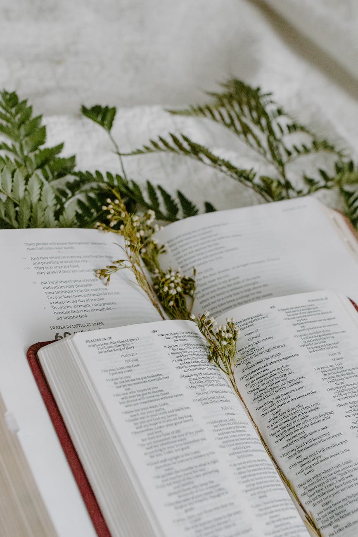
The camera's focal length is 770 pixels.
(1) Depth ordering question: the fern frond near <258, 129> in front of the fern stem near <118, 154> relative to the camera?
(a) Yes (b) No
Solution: (b)
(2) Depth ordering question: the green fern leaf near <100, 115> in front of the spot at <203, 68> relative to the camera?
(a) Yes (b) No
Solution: (a)
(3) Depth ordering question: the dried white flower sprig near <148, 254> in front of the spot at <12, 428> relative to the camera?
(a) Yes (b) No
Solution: (b)
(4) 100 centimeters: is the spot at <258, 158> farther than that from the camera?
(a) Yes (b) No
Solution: (b)
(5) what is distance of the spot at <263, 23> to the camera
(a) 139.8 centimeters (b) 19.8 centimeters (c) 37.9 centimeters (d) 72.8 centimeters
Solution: (d)
